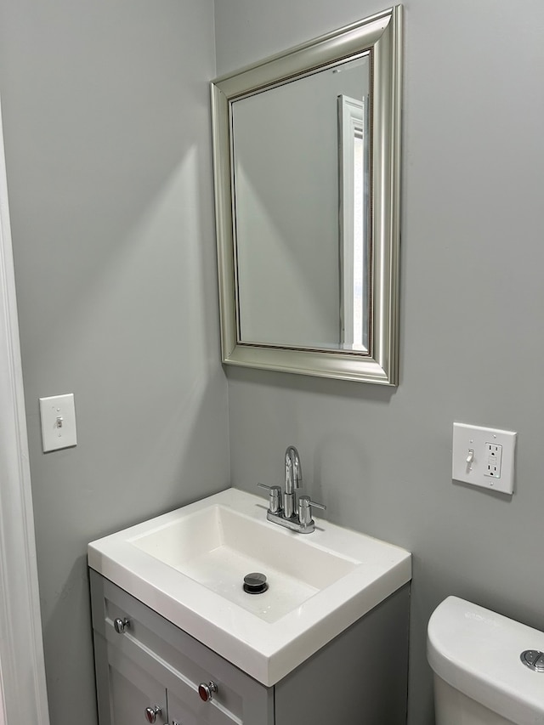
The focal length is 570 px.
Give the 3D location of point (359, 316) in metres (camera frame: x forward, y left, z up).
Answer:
(1.22, -0.19, 0.10)

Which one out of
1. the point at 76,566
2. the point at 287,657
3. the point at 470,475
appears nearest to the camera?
the point at 287,657

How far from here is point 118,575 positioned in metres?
1.19

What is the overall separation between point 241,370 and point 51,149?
2.24ft

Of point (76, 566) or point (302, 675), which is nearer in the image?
point (302, 675)

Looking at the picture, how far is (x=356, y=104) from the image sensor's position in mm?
1157

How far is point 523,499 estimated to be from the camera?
102 cm

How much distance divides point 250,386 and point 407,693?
79cm

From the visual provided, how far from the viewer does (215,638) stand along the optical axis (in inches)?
38.0

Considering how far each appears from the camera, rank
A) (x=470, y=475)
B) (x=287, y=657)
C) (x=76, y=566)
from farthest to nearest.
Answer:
(x=76, y=566) > (x=470, y=475) > (x=287, y=657)

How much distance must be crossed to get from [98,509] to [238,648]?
0.53 m

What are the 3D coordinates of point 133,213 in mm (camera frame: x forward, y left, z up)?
(1307, 320, 343)

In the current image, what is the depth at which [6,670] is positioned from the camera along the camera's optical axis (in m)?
1.13

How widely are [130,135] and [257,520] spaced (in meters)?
0.95

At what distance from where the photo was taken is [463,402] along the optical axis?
1.08m

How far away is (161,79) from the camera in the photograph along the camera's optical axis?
52.5 inches

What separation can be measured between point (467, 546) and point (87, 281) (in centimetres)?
96

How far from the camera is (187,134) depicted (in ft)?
4.59

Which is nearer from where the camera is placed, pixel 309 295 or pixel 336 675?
pixel 336 675

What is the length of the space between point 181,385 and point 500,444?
30.5 inches

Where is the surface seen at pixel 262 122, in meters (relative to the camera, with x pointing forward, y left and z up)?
(1.35, 0.02, 0.57)

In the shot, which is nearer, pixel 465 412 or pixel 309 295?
pixel 465 412

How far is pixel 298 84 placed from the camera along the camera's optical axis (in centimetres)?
126
